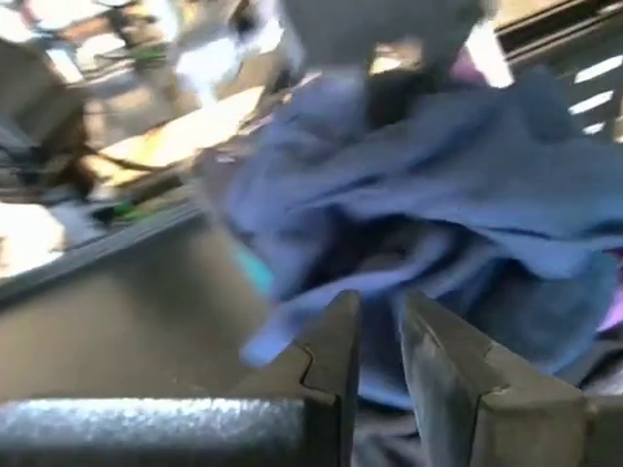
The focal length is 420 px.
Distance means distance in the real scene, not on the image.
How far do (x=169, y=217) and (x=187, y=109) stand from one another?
0.172m

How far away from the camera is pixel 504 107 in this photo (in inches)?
6.03

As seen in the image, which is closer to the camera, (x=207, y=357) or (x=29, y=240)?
(x=207, y=357)

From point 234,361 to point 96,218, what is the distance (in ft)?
0.621

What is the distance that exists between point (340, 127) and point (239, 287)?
0.625 ft

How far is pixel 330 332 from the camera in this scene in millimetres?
78

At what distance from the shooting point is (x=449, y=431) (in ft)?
0.226

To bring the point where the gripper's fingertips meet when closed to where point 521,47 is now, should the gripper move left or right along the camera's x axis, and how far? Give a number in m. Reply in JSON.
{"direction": "right", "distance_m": 0.187}

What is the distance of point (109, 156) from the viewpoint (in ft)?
1.435

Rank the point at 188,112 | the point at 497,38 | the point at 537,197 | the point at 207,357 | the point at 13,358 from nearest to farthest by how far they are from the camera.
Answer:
the point at 537,197
the point at 207,357
the point at 13,358
the point at 497,38
the point at 188,112

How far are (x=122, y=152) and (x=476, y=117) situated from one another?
0.420 meters

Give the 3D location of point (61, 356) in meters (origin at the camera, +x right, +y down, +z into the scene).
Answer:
(-0.191, 0.094, 0.336)

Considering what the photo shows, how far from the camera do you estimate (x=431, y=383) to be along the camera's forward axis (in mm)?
78

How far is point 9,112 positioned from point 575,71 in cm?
49.2

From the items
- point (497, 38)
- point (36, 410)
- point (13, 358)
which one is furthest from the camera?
point (497, 38)

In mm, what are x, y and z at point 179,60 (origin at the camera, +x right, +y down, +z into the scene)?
(-53, -70, 174)

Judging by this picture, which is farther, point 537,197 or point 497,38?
point 497,38

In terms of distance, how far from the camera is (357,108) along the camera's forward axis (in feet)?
0.558

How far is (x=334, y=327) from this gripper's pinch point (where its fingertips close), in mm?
31

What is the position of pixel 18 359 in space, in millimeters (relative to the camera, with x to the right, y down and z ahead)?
(-228, 99, 346)

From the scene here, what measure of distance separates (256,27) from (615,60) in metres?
0.432

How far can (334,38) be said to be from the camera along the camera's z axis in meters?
0.161

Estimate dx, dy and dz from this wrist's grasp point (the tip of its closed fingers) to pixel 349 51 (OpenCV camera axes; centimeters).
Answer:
(-0.4, -9.0, 5.4)

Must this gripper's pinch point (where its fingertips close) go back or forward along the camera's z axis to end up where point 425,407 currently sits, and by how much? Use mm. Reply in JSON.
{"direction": "back", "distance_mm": 26}

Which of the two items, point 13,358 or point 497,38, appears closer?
point 13,358

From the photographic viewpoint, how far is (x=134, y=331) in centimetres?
33.1

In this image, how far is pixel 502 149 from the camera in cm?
14.5
